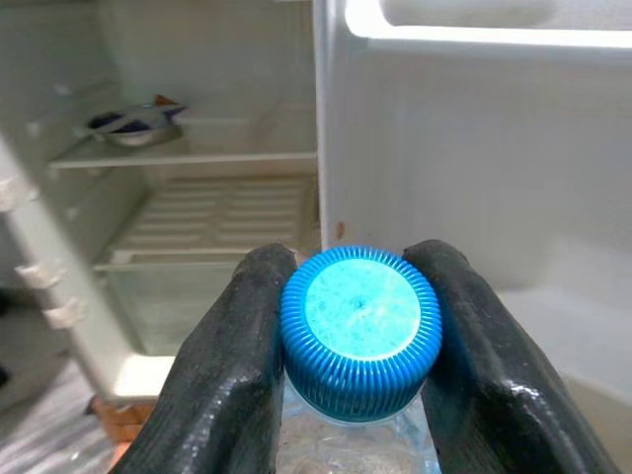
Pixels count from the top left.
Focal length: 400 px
**i need the depth for the spot at pixel (458,327)
A rough figure will do. Reply in plain English.**
About 0.07m from the camera.

**i need the depth for the spot at pixel (135,388)
A rough figure will do. Reply in plain English.**
About 0.73m from the camera.

**i need the depth for the spot at pixel (385,319)
A rough figure will do. Reply in plain English.**
About 0.07m from the camera.

**i need the depth for the spot at pixel (340,265)
A rough figure will do. Reply in plain English.**
About 0.08m from the camera.

**i need the depth for the spot at pixel (246,321)
A rough figure will do. Reply in plain English.**
About 0.07m from the camera.

**i need the depth for the spot at pixel (586,343)
A rough figure will do. Reply in plain English.**
About 0.29m from the camera.

**depth from camera for the spot at pixel (309,269)
A rough figure will do. Reply in plain English.**
Around 0.08m.

**Now find how far the spot at pixel (458,327) is from the spot at pixel (246,321). A rough figure will do. Reply in plain English.**
Roughly 0.04m in a straight line.

